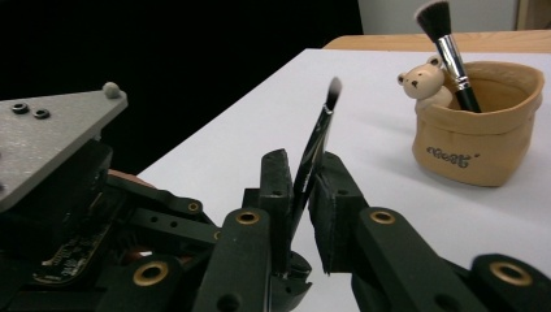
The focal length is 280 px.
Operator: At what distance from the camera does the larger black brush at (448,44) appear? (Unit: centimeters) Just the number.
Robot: 22.5
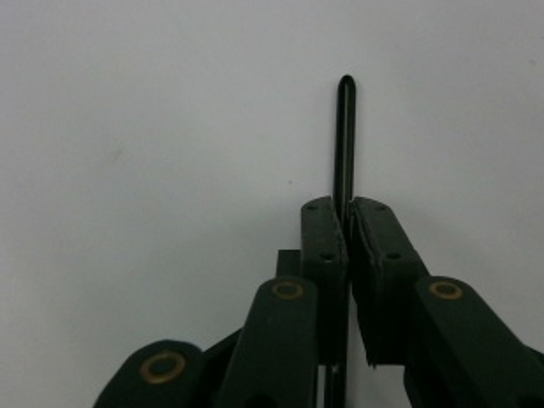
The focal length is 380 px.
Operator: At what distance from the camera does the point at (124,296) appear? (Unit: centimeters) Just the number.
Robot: 11.3
